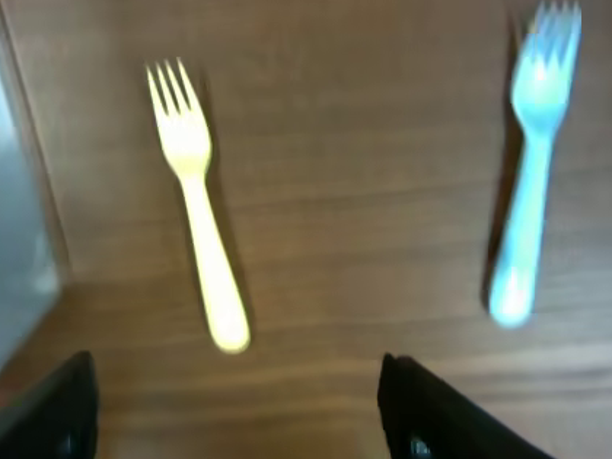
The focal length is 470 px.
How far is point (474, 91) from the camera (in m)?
0.233
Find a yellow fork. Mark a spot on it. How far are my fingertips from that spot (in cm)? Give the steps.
Where the fingertips would meet: pixel (249, 374), depth ≈ 9.5 cm
Yellow fork: pixel (201, 203), depth ≈ 24.9 cm
Forward = object depth − fingertip depth = 24.9 − 9.5 = 15.4 cm
Right of the fingertips ≈ -2.5 cm
Down from the fingertips ≈ -3.4 cm
Straight-line distance = √(forward² + right² + down²) = √(15.4² + (-2.5)² + (-3.4)²) = 16.0 cm
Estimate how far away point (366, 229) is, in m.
0.255
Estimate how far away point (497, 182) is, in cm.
24.4
